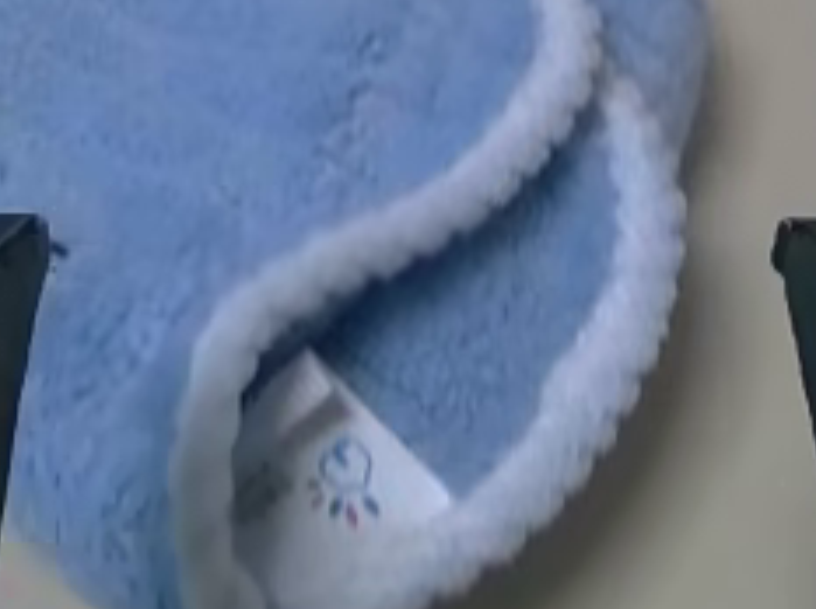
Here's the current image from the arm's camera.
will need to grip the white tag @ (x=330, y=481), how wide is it 0.022 m
